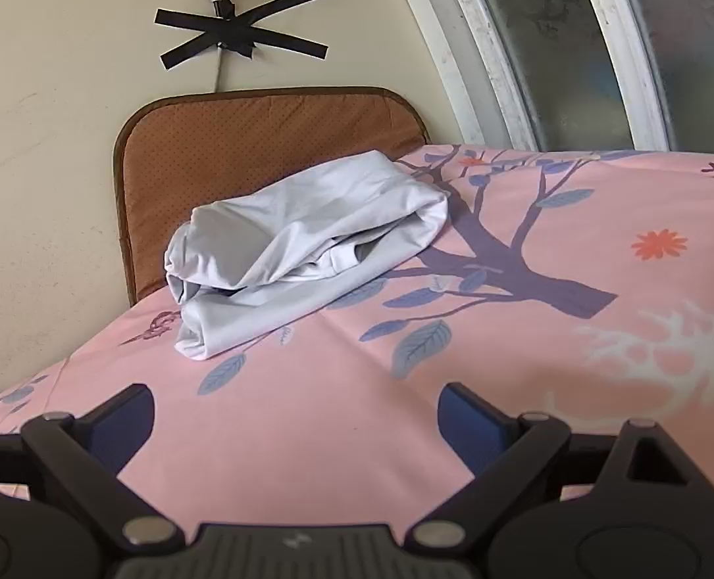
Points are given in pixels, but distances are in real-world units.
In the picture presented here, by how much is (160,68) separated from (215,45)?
0.233 feet

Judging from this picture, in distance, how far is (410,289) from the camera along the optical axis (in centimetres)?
30.6

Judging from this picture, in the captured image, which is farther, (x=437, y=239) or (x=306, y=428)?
(x=437, y=239)

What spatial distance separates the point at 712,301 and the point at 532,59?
19.02 inches

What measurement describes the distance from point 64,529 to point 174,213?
1.636 feet

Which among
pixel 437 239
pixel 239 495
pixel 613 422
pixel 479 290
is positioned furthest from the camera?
pixel 437 239

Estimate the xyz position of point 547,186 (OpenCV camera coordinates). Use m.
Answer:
(0.153, -0.079, 0.363)

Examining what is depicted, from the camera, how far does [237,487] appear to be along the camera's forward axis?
0.201m

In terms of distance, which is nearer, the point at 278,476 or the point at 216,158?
the point at 278,476

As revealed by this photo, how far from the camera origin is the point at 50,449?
69mm

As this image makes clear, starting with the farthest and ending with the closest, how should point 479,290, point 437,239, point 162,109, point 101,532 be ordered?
1. point 162,109
2. point 437,239
3. point 479,290
4. point 101,532

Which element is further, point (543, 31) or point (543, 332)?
point (543, 31)

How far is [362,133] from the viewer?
588mm

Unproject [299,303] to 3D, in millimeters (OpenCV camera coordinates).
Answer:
(-39, 9, 332)

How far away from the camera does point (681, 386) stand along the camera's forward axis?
0.154 metres

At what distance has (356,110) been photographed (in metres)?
0.581

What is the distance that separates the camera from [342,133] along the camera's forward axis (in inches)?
22.68

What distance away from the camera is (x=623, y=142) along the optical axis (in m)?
0.503

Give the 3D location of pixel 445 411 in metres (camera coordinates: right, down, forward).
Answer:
(0.024, 0.032, 0.128)

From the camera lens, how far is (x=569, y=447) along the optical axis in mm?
86

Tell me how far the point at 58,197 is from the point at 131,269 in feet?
0.387

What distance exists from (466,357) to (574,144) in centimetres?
48.4

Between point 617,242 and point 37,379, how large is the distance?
556 mm
